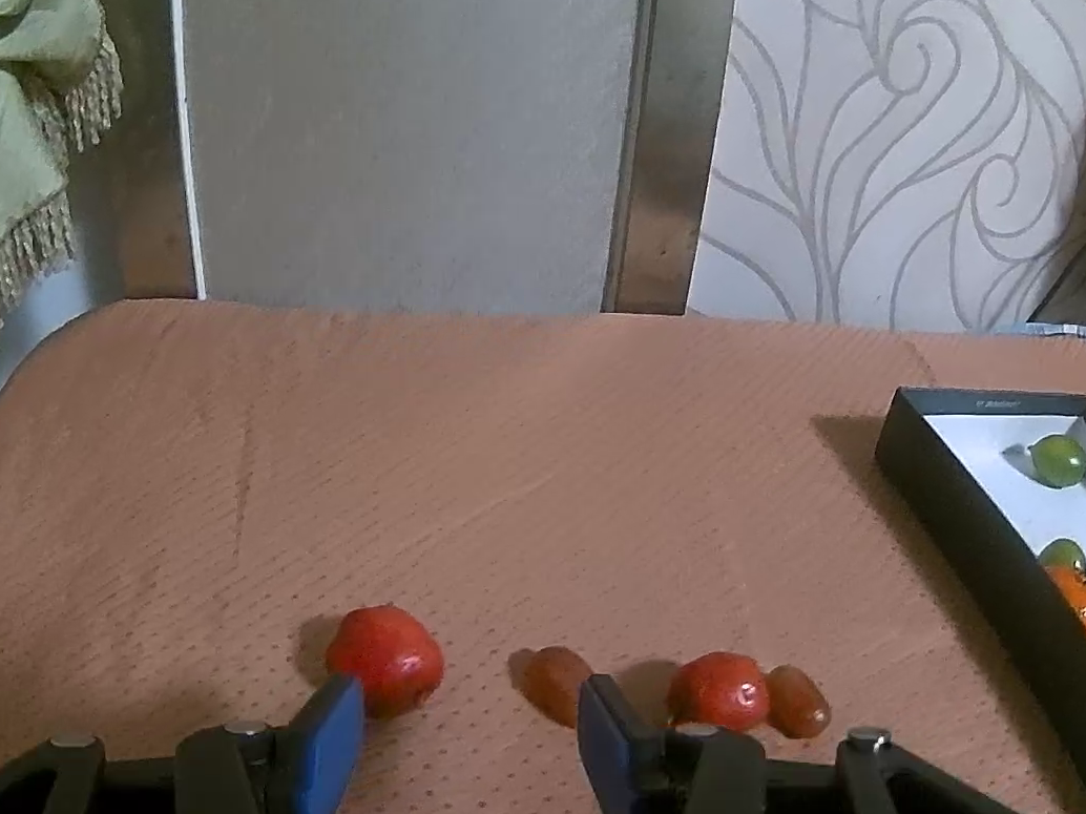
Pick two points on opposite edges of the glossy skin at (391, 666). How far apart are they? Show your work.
True size ≈ 3.5 cm
Edge pixels: (346, 614), (421, 700)
Size in pixels = √((421 - 346)² + (700 - 614)²) = 114 px
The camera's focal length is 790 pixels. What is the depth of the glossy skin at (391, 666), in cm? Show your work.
Distance = focal length · true size / size in pixels = 790 · 3.5 / 114 = 24.3 cm
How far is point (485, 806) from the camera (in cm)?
22.0
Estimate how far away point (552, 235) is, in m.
0.493
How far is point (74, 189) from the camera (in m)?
0.430
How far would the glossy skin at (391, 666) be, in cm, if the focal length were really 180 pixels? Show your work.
Distance = focal length · true size / size in pixels = 180 · 3.5 / 114 = 5.5 cm
